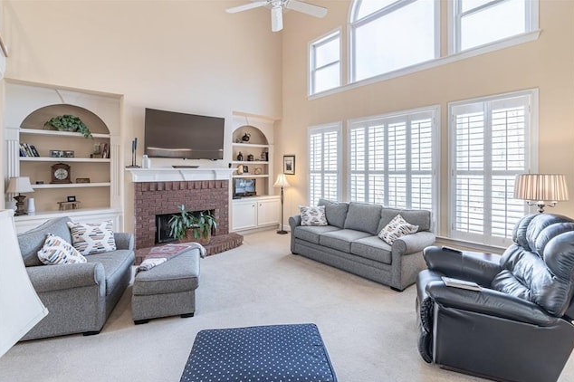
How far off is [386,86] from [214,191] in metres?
3.92

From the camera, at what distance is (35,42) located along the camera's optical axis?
4.25m

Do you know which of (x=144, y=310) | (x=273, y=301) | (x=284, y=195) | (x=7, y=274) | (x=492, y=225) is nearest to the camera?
(x=7, y=274)

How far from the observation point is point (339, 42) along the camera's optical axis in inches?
236

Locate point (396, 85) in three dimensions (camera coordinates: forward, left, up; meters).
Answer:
(4.96, -1.88, 1.82)

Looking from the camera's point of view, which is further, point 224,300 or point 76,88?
point 76,88

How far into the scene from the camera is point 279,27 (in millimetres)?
4074

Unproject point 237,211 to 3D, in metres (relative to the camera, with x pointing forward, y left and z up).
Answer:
(6.58, 1.13, -0.47)

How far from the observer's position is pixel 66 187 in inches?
195

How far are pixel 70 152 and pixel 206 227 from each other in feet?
8.65

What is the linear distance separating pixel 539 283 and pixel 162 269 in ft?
10.3

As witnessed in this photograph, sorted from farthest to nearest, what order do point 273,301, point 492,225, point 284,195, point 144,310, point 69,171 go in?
1. point 284,195
2. point 69,171
3. point 492,225
4. point 273,301
5. point 144,310

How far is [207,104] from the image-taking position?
19.9ft

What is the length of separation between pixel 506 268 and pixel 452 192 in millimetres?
1911

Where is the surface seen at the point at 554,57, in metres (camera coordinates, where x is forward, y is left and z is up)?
(3.44, -3.21, 1.60)

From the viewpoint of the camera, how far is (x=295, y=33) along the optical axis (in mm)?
6871

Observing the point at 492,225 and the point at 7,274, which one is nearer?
the point at 7,274

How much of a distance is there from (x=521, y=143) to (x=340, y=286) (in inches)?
117

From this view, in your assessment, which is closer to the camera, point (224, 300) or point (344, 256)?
point (224, 300)

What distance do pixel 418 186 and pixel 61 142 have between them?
6.06 metres

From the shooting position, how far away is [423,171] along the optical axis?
463 cm

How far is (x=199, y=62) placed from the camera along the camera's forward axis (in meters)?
5.90

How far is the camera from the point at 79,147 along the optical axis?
506cm
